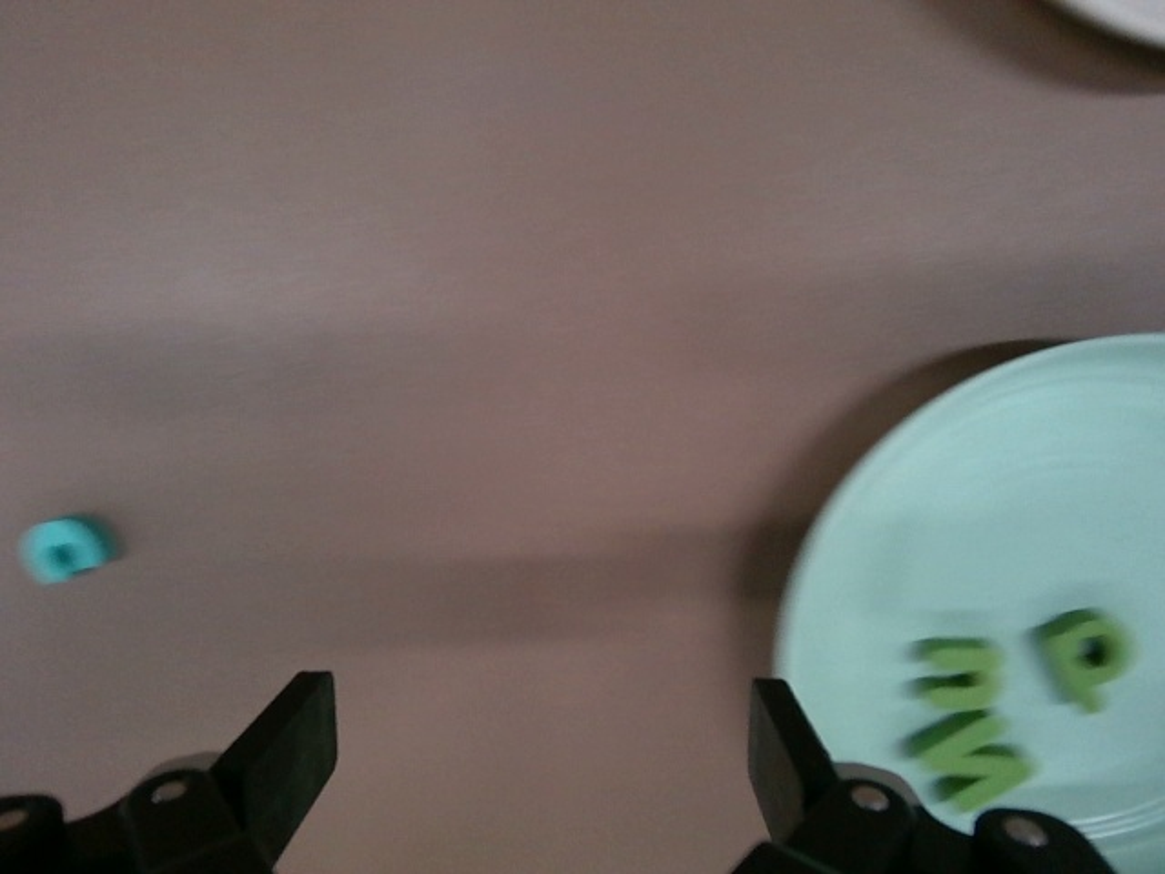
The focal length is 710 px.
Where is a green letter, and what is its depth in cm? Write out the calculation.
Position in the image: (1085, 645)
Opposite edges: (1053, 676), (1129, 638)
Span in pixels = √((1129 − 1053)² + (676 − 638)²) = 85 px
Actual span ≈ 2.8 cm
Distance = focal length × actual span / span in pixels = 710 × 2.8 / 85 = 23.4 cm
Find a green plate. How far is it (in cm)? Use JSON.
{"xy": [1005, 510], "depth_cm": 22.8}
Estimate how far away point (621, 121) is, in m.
0.218
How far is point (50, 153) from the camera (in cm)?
22.9
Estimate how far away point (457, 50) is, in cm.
21.6
